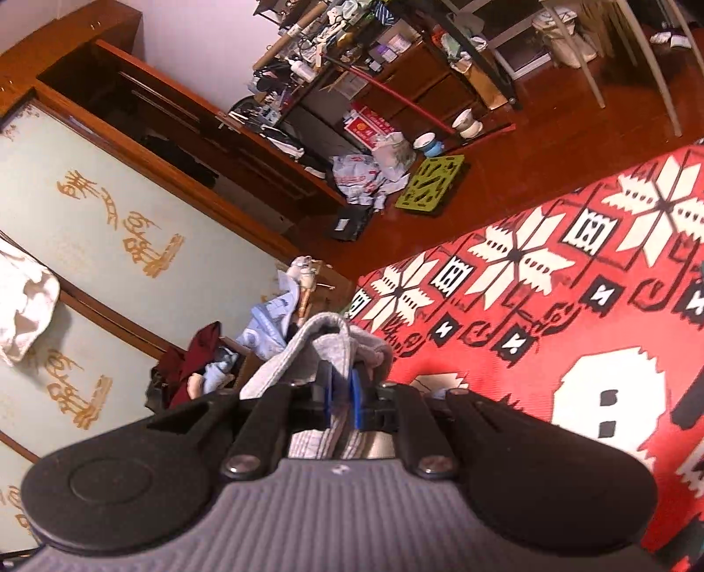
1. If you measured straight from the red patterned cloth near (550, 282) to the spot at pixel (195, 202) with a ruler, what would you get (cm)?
About 157.8 centimeters.
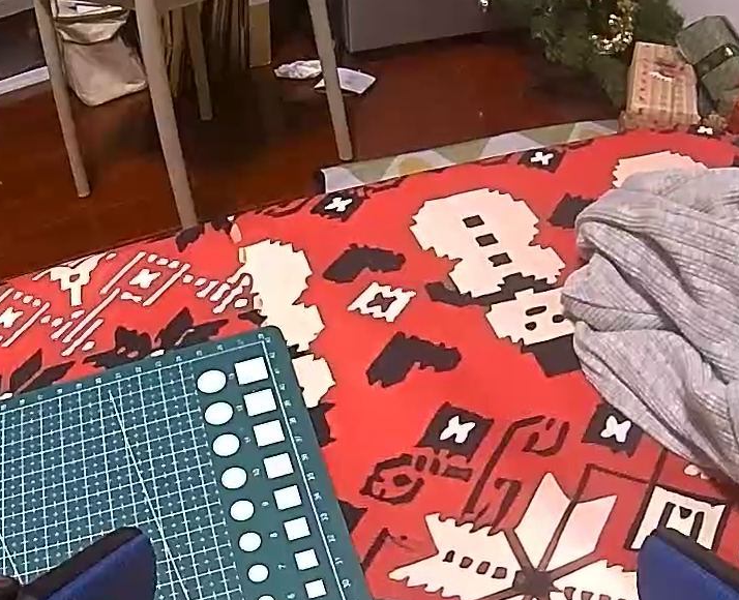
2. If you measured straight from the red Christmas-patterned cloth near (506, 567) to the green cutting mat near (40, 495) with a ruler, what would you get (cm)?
About 19.4 centimeters.
